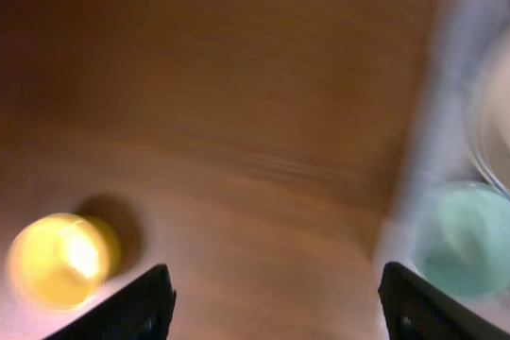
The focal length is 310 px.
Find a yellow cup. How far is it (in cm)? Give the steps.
Location: (64, 251)
Opposite edges: (29, 225), (94, 291)
Size in the image = √((94 - 29)² + (291 - 225)²) = 93 px
True size ≈ 12.0 cm
Distance from the camera = focal length · true size / size in the image = 310 · 12.0 / 93 = 40.0 cm
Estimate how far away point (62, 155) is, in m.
0.421
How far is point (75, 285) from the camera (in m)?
0.423
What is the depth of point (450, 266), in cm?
36.7
